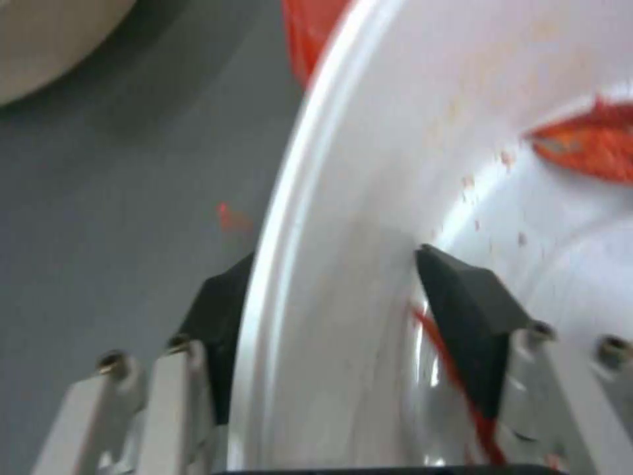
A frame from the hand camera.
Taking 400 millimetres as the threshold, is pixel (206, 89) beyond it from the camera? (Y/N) N
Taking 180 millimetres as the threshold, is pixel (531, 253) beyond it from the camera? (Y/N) N
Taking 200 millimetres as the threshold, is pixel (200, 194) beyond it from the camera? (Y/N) N
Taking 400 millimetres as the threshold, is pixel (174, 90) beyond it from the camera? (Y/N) N
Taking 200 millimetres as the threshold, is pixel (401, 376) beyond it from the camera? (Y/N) N
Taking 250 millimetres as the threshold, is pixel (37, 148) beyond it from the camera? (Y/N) N
